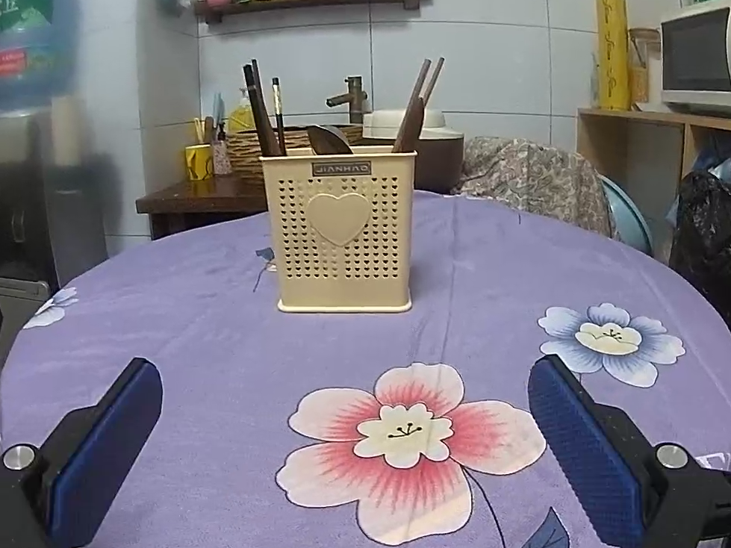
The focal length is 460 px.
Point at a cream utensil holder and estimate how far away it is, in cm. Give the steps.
Position in the image: (344, 237)
Edge pixels: (338, 155), (338, 311)
Size in pixels = 311 - 155 = 156 px
Physical size ≈ 15.4 cm
Depth = focal length × physical size / size in pixels = 460 × 15.4 / 156 = 45.4 cm
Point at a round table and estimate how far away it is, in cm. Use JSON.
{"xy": [628, 256], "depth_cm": 53.4}
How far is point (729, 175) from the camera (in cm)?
63.2
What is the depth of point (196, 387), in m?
0.326
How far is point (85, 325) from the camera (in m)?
0.417
